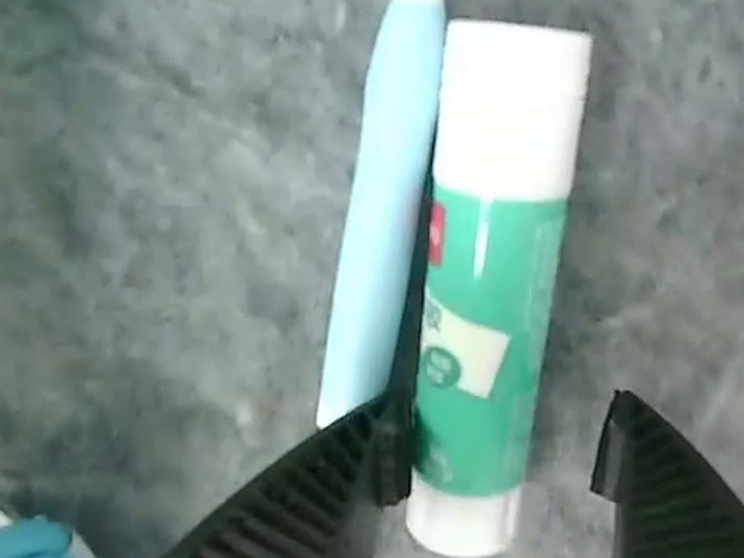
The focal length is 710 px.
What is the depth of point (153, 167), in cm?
11.6
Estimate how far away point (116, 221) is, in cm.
11.9
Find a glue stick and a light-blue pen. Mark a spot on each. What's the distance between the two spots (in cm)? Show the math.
Glue stick: at (512, 83), depth: about 9.6 cm
Light-blue pen: at (403, 77), depth: about 10.9 cm
Offset in the image plane: about 1.7 cm
Depth offset = 10.9 - 9.6 = 1.3 cm
Distance = sqrt(offset in the image plane^2 + depth offset^2) = sqrt(1.7^2 + 1.3^2) = 2.1 cm
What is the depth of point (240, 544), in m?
0.091
